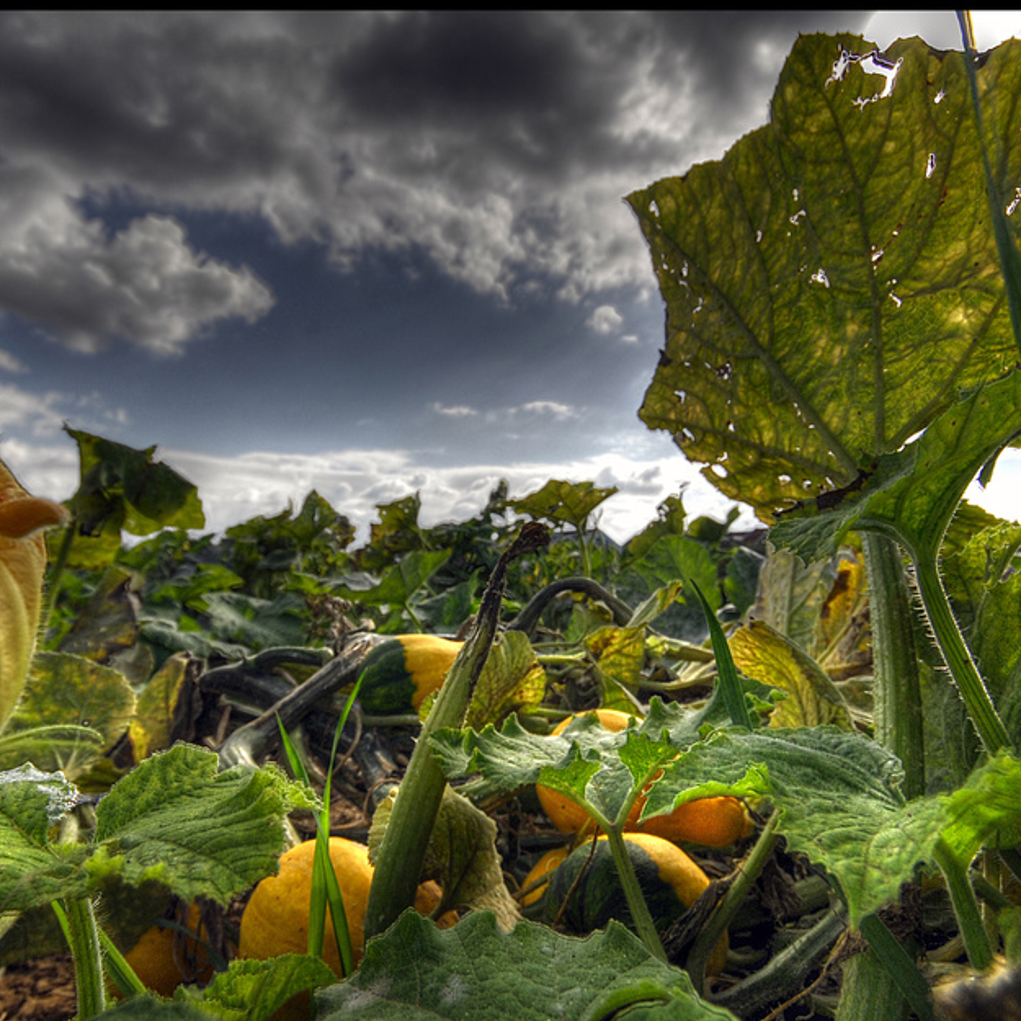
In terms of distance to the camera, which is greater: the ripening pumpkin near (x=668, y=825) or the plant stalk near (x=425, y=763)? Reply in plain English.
The ripening pumpkin.
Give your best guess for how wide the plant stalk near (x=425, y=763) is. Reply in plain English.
Approximately 1.6 cm.
